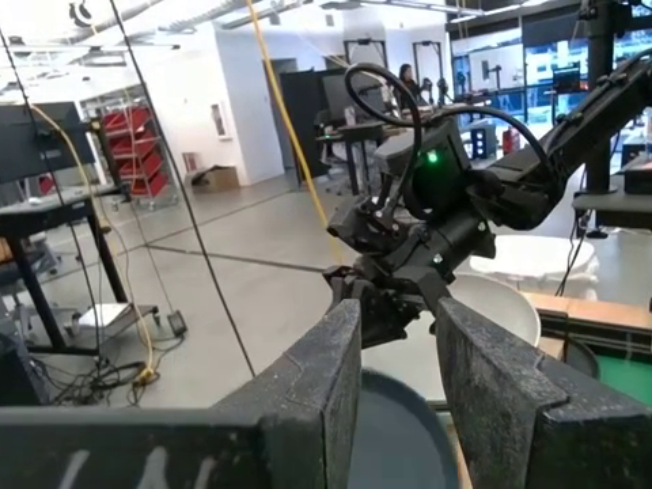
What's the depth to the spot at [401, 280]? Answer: Roughly 35.2 centimeters
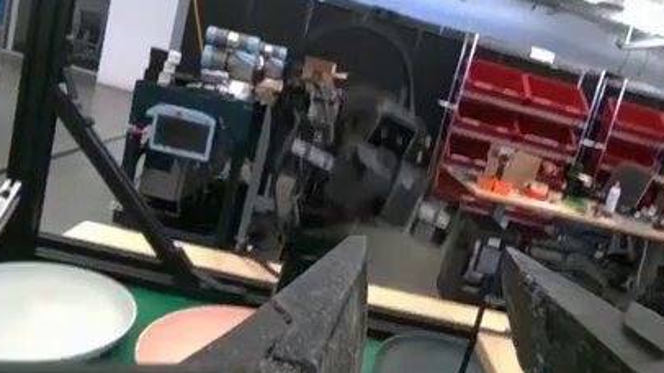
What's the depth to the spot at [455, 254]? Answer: Roughly 303.3 centimeters
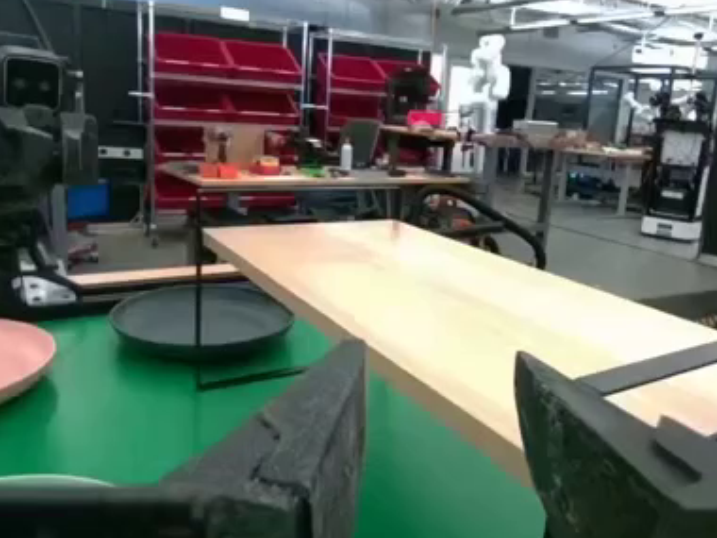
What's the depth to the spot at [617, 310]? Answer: Roughly 35.1 centimeters
